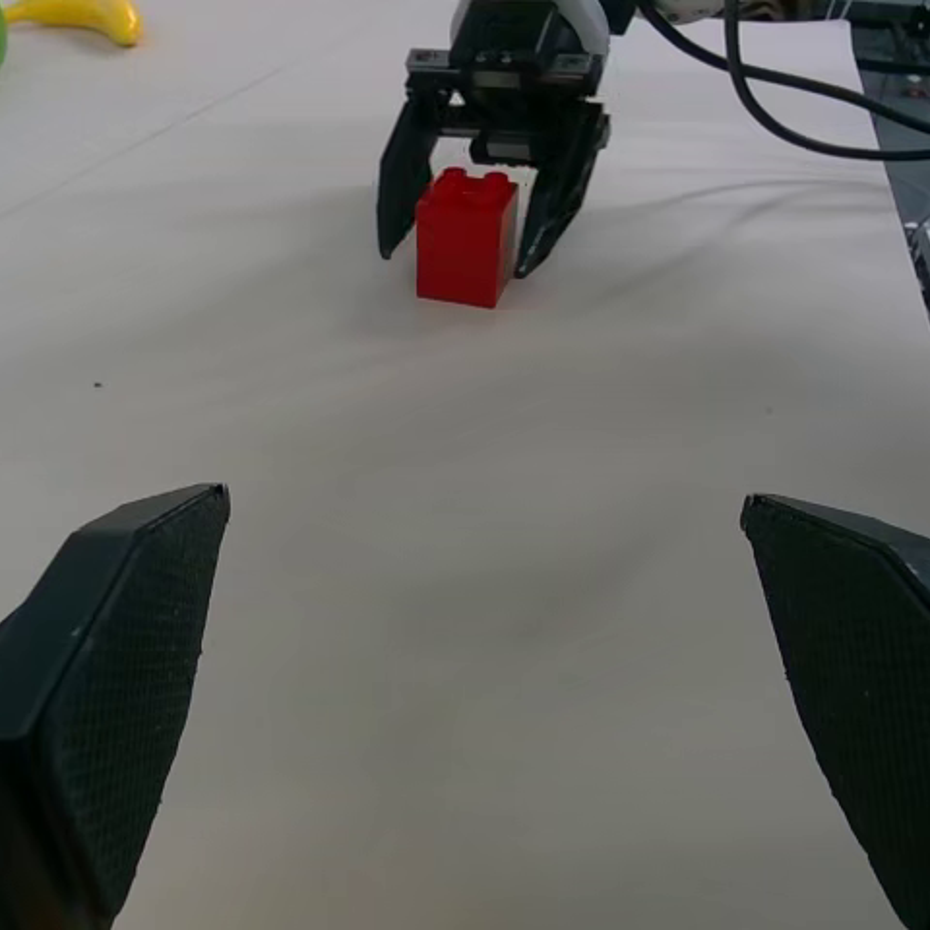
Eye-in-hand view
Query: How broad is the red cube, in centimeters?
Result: 3.7 centimetres
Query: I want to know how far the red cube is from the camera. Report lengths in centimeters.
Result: 28.0 centimetres
